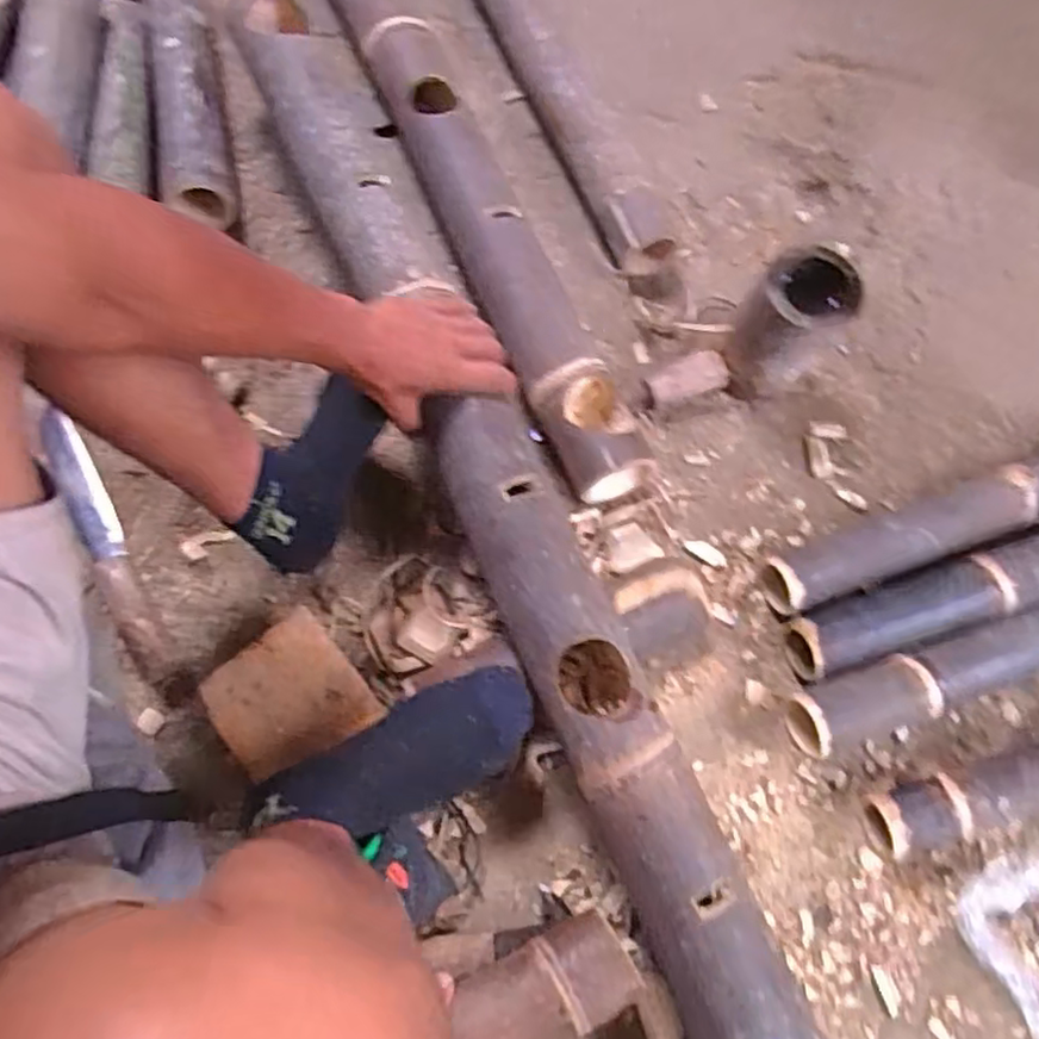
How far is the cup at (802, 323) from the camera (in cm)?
79.3
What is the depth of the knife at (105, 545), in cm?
72.6
